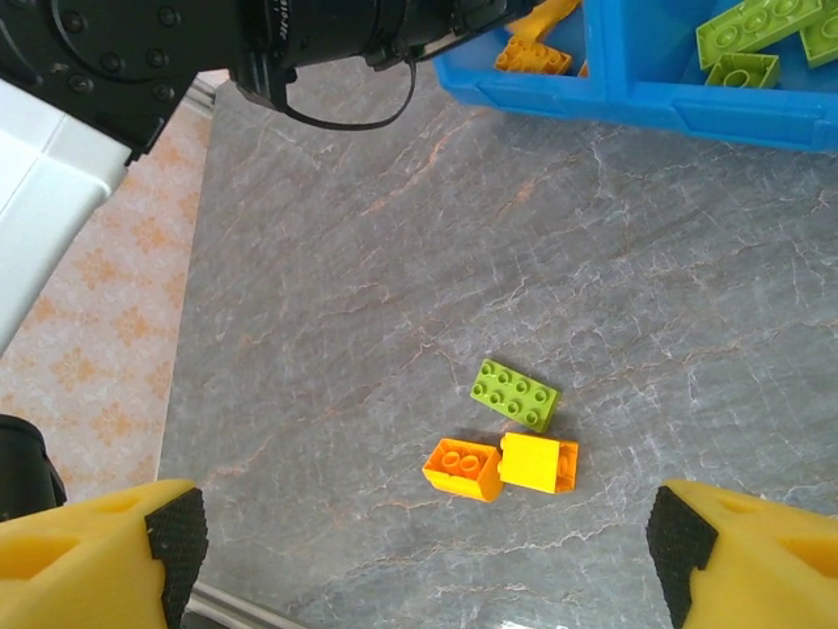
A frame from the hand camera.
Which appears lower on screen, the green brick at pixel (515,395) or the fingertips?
The fingertips.

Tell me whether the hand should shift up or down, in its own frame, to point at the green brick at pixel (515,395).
Down.

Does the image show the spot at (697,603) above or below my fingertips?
Below.

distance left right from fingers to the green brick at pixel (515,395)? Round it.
Right 6 cm.

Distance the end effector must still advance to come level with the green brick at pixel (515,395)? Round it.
~23 cm.

